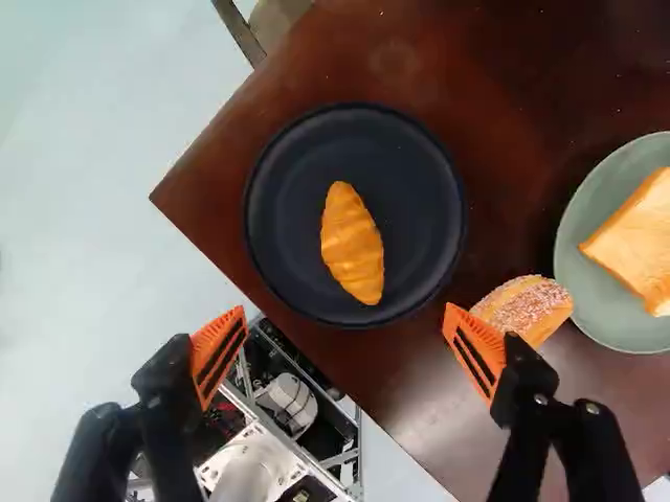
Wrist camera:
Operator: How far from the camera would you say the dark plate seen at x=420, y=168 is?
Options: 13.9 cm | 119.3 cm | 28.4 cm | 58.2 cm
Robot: 28.4 cm
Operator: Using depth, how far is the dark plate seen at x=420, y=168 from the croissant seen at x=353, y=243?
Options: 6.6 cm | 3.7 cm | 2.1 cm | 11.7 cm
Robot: 11.7 cm
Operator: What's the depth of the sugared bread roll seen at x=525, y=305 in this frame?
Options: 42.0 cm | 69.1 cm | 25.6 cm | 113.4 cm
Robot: 25.6 cm
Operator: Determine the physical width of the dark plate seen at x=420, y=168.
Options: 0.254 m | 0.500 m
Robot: 0.254 m
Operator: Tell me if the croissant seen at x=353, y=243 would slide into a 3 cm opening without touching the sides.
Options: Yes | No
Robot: No
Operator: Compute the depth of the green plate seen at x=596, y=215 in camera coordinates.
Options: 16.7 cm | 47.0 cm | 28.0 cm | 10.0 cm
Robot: 28.0 cm
